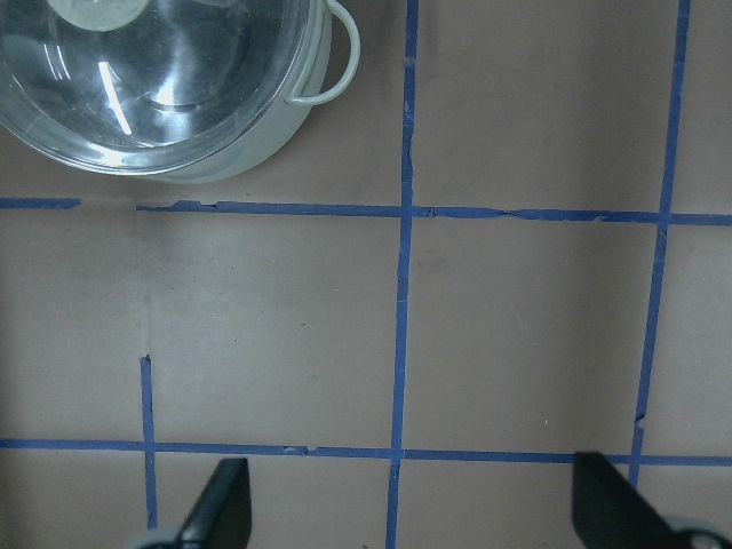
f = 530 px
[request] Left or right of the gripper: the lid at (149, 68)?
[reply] Left
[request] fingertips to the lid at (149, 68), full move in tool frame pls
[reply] Left: 0.187 m, then up: 0.198 m, then forward: 0.278 m
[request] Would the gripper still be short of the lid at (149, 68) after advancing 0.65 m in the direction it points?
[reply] Nope
